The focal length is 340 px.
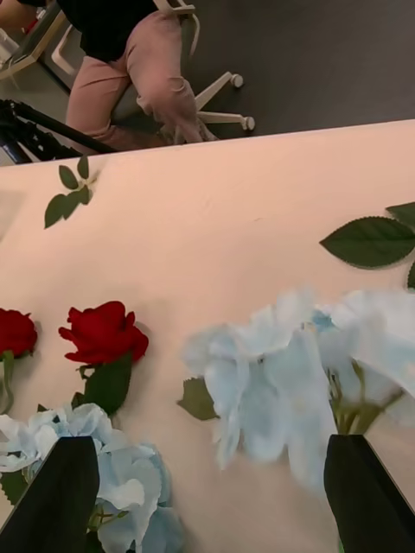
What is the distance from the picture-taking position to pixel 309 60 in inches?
62.66

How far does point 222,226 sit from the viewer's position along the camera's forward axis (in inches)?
15.42

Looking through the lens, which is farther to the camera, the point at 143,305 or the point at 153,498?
the point at 143,305

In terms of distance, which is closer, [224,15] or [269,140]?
[269,140]

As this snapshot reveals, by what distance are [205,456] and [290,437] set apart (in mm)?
85

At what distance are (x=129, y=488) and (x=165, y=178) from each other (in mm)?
391

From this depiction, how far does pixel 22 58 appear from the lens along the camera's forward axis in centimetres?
158.3

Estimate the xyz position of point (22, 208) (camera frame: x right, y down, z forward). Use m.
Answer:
(-0.395, -0.152, 0.740)

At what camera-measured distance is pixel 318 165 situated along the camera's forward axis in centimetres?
35.6

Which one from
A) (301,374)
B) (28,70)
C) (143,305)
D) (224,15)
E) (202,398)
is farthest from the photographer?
(224,15)

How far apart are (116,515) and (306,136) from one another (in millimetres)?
406

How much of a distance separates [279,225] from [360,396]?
180 mm

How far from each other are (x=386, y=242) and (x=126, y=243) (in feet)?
1.08

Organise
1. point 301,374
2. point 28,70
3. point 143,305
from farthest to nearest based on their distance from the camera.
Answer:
1. point 28,70
2. point 143,305
3. point 301,374

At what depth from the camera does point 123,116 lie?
1495 mm

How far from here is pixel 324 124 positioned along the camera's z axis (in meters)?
1.37

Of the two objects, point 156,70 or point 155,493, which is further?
point 156,70

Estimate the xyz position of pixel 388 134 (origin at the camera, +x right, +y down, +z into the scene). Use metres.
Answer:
(0.180, -0.139, 0.326)

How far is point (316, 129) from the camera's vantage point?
1.38m

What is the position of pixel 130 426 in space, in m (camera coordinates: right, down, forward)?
(-0.073, 0.150, 0.340)

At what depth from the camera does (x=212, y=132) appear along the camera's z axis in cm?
173.6

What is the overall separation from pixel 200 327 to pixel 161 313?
0.06 m

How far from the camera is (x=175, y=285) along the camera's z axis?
39.2cm
